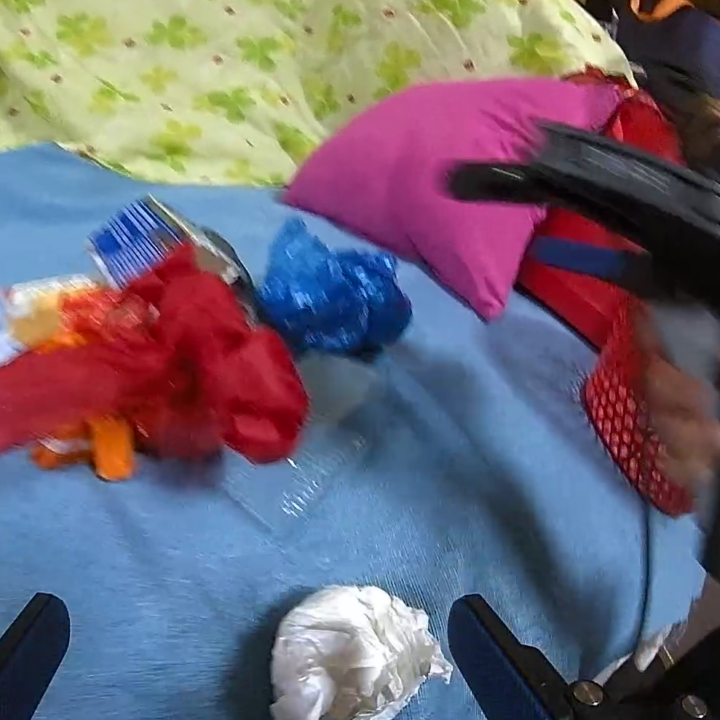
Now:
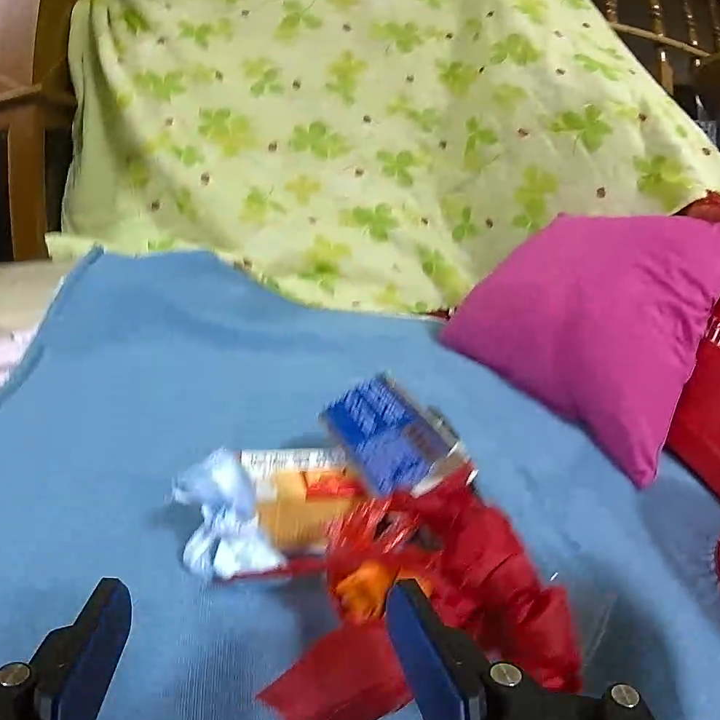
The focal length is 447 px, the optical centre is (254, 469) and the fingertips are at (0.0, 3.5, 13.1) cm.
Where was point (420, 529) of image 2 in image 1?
[146, 310]
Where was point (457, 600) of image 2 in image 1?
[157, 352]
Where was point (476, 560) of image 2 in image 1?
[173, 315]
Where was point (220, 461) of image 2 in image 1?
out of view
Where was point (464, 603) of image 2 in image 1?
[163, 354]
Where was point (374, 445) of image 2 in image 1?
[125, 252]
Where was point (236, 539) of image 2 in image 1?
out of view
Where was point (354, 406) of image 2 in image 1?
[117, 227]
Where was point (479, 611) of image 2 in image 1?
[179, 360]
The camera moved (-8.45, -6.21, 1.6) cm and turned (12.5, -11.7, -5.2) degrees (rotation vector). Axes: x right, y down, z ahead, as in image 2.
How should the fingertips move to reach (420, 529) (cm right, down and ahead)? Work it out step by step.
In image 1: (146, 310)
Lens distortion: too large to triangulate
Estimated depth ≈ 19.9 cm
Right of the camera ≈ 7.8 cm
Down from the camera ≈ 2.8 cm
Offset = (right, down, depth) - fingertips = (7.8, 2.8, 19.9) - (0.0, 3.5, 13.1) = (7.8, -0.7, 6.8) cm
Would the fingertips close on that exact spot? no
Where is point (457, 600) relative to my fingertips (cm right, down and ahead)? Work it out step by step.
In image 1: (157, 352)
Lens distortion: too large to triangulate
Estimated depth ≈ 16.2 cm
Right of the camera ≈ 8.2 cm
Down from the camera ≈ 5.3 cm
Offset = (right, down, depth) - fingertips = (8.2, 5.3, 16.2) - (0.0, 3.5, 13.1) = (8.2, 1.8, 3.1) cm
Would the fingertips close on that exact spot? no
